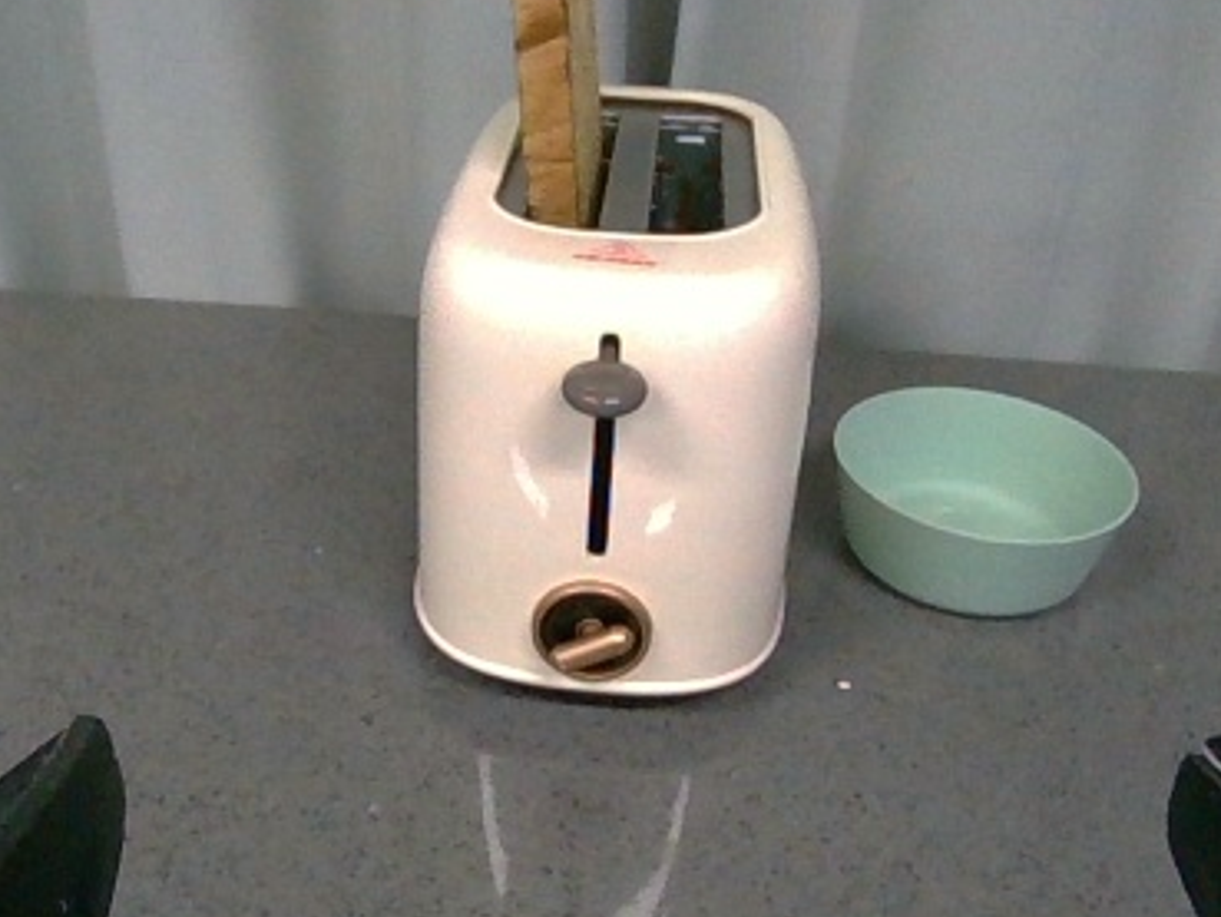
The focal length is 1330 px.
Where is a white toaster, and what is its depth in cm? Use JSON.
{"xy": [620, 369], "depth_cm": 37.3}
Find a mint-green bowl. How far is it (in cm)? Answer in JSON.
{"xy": [987, 501], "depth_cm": 58.1}
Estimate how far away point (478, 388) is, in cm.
40.1
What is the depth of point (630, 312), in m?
0.380
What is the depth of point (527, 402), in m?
0.395
